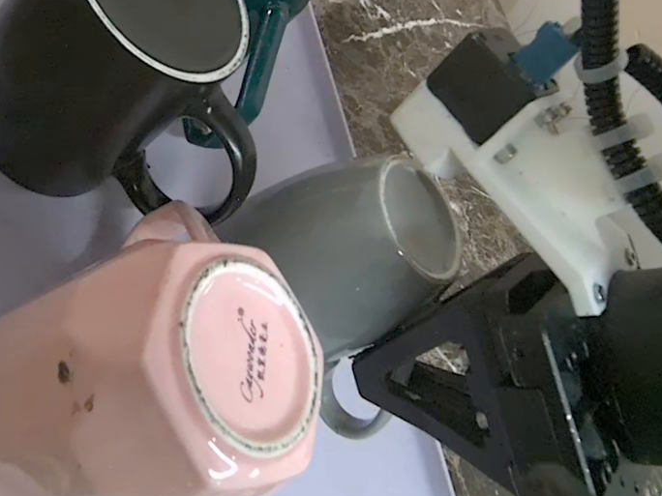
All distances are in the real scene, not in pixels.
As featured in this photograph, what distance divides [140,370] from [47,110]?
0.111 m

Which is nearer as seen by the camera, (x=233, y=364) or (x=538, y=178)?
(x=233, y=364)

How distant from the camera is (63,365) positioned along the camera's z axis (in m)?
0.165

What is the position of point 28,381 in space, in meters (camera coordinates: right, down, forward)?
(-0.085, 0.035, 0.174)

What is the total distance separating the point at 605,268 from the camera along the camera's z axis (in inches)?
9.31

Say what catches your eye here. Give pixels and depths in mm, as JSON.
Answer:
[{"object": "grey glazed ceramic mug", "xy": [346, 249], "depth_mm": 261}, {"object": "inverted black mug", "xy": [75, 61], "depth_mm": 198}, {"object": "inverted pink faceted mug", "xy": [135, 401], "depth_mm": 154}]

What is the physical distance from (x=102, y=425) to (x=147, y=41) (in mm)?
112

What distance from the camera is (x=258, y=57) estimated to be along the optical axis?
0.287 metres

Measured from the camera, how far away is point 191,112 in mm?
231

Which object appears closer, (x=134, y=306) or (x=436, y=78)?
(x=134, y=306)

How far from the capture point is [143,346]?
6.06 inches

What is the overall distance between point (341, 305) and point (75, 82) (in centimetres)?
13.2

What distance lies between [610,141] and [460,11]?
51.0 centimetres

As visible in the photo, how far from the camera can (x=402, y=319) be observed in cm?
28.1

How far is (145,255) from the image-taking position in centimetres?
17.2

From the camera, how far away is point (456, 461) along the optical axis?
42.6 cm

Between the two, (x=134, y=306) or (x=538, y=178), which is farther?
(x=538, y=178)

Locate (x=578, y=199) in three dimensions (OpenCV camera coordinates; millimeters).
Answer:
(76, -17, 232)
